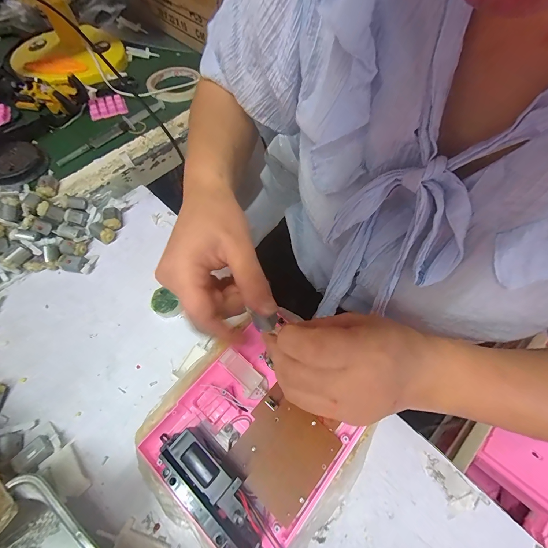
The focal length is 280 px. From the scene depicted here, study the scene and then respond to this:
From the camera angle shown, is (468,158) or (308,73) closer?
(468,158)

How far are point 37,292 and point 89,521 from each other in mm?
240

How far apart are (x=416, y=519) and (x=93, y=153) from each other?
604 millimetres

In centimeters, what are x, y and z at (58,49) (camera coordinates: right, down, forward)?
(-40.4, -42.1, 53.3)

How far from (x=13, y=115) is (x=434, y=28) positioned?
24.16 inches

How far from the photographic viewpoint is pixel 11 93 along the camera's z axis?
469mm

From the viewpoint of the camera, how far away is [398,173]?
193 millimetres

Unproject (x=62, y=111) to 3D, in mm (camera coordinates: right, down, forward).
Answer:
(-348, -268, 469)

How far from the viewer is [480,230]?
0.19 metres

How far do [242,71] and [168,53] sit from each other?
1.400 ft

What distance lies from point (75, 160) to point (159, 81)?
224mm

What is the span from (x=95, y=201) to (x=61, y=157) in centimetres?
10.0

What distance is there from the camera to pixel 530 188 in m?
0.16

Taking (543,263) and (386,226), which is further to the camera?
(386,226)

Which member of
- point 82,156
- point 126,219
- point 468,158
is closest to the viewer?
point 468,158

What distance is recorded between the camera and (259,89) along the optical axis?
0.935 ft

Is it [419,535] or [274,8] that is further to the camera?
[419,535]

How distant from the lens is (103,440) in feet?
0.88

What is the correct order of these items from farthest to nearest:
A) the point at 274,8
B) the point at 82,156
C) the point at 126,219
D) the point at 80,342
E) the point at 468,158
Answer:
the point at 82,156 > the point at 126,219 > the point at 80,342 > the point at 274,8 > the point at 468,158

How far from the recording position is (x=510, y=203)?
0.563 feet

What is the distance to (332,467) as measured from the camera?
0.23 m

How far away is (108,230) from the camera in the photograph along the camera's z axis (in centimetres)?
35.5

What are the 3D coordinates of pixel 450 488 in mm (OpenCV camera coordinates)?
(160, 193, 257)
